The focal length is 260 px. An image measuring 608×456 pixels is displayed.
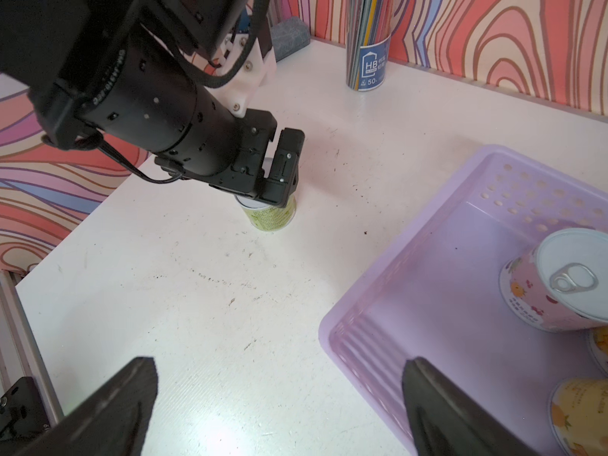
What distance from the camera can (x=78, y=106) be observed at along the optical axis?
0.402 feet

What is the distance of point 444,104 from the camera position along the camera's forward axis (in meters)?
0.421

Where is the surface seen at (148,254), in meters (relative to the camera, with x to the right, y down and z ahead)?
(-0.244, 0.038, 0.379)

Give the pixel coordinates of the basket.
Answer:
(397,256)

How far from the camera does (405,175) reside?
37.5cm

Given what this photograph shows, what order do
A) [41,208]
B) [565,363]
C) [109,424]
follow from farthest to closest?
[41,208] > [565,363] > [109,424]

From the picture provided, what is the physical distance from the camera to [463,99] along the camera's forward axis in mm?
420

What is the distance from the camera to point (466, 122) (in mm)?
400

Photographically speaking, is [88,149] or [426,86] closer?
[88,149]

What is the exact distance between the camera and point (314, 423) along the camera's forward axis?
0.264 m

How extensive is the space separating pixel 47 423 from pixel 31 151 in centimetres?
36.2

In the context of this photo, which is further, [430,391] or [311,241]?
[311,241]

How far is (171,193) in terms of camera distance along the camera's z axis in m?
0.424

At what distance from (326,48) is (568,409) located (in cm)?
58.9

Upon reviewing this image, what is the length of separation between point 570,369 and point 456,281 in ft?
0.359

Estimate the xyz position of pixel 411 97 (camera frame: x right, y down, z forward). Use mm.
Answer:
(174, -201, 437)

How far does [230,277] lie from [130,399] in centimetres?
27.3

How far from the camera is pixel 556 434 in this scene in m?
0.240
